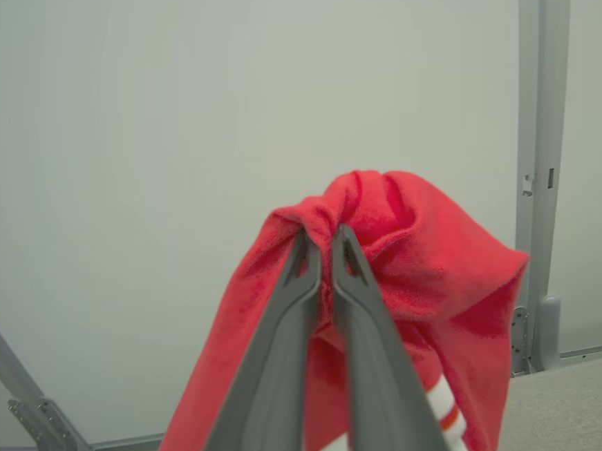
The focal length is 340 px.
Please determine whether pixel (238, 131) is closer to the camera than pixel (583, 397). Reply YES or NO.
NO
What depth would a depth sensor at the camera report for pixel (505, 49)? Roughly is fine.
437 millimetres
I need to know which of pixel (385, 110) and pixel (133, 321) is farther from the camera.
Pixel (133, 321)
How far does the camera sit from pixel (142, 242)? Roughly is fine.
555 millimetres
Give me the range from the camera to pixel (579, 409). Roughly is fine.
330 millimetres
